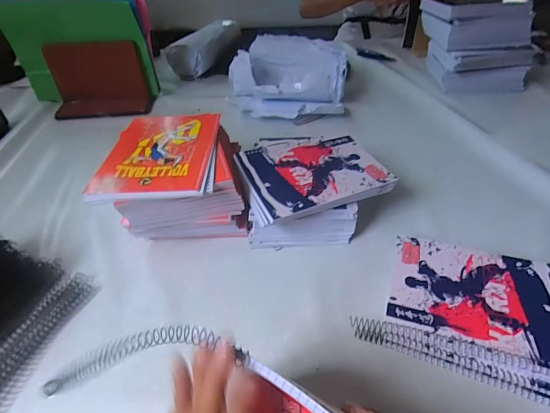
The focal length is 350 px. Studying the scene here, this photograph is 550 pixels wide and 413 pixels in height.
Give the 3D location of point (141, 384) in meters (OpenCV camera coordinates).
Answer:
(-0.139, 0.187, 0.383)

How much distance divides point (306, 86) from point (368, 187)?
368 mm

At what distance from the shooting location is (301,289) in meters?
0.465

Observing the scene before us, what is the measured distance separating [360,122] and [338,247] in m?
0.372

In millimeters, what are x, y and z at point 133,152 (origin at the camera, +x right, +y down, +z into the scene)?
(-201, -77, 522)

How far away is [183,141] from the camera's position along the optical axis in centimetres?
54.0

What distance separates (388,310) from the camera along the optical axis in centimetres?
39.7

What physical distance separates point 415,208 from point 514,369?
272 millimetres

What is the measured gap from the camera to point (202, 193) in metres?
0.449

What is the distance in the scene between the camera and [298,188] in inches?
19.37

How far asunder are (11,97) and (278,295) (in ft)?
3.091

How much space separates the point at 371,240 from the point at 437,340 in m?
0.163

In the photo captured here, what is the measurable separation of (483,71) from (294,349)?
0.791 m

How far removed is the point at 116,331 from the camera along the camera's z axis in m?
0.436

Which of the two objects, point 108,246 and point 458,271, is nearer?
point 458,271

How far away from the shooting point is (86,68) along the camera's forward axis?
847 millimetres

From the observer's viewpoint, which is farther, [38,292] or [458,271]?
[38,292]

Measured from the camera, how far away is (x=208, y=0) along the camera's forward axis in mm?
1865

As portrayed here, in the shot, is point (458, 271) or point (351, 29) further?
point (351, 29)

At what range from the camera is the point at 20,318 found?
0.452 meters

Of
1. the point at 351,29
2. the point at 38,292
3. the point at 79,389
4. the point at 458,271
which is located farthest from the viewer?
the point at 351,29

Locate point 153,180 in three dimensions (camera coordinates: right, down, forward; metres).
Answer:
(-0.155, -0.033, 0.470)

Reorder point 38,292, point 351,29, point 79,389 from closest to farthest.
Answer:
point 79,389
point 38,292
point 351,29
